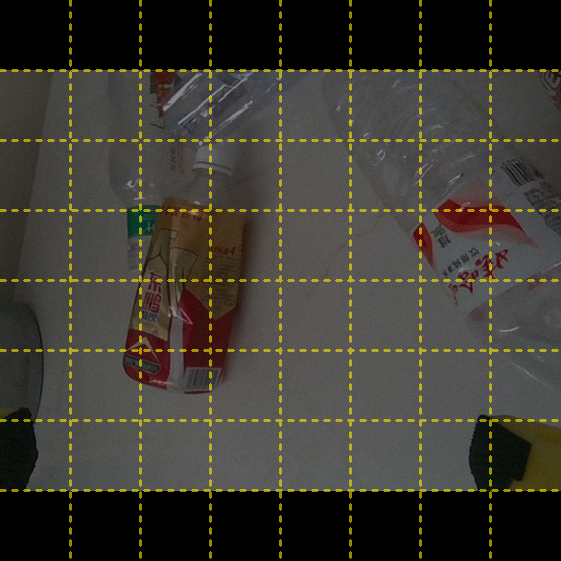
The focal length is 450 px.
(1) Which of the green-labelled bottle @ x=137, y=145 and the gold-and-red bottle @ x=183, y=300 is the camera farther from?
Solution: green-labelled bottle
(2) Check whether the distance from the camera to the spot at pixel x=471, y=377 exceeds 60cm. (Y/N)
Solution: N.
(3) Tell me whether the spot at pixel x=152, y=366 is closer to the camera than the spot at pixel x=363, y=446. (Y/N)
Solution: N.
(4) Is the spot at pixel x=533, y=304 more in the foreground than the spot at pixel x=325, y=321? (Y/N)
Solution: Y.
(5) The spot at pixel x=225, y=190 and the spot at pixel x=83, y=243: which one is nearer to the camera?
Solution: spot at pixel x=225, y=190
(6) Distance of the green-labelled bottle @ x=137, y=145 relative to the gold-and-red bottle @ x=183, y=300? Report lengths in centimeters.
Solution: 15.6
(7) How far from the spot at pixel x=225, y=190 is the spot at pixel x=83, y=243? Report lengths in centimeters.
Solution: 27.8
